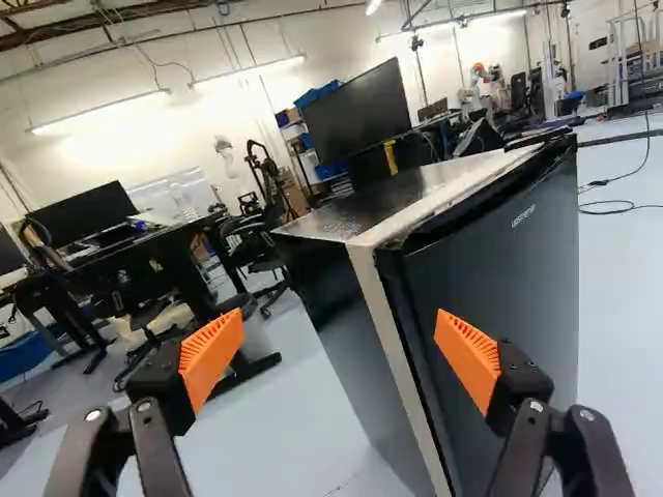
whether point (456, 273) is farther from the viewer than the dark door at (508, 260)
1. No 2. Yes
1. No
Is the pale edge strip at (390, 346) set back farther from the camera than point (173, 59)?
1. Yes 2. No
2. No
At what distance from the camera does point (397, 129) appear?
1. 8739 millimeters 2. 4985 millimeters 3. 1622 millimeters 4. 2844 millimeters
4. 2844 millimeters
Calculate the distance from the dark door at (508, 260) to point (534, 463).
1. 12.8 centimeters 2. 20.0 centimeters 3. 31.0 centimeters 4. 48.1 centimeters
3. 31.0 centimeters
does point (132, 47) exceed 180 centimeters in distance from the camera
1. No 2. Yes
2. Yes
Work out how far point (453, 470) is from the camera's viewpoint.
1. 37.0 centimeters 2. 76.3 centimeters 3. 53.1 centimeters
1. 37.0 centimeters
